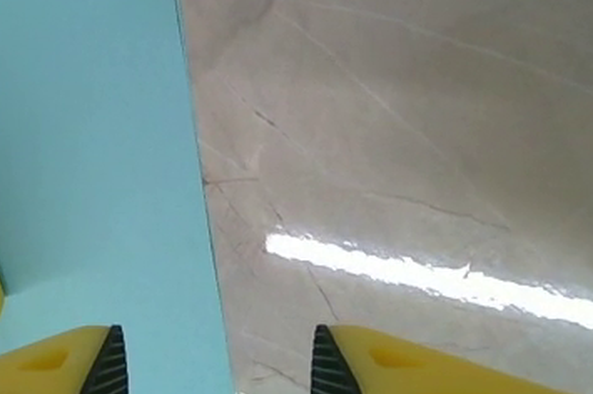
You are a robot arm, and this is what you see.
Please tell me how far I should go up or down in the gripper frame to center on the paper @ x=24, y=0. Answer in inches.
Go 1.1in up.

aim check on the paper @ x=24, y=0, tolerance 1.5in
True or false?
False.

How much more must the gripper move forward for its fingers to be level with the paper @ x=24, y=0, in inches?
That'd be 3.2in.

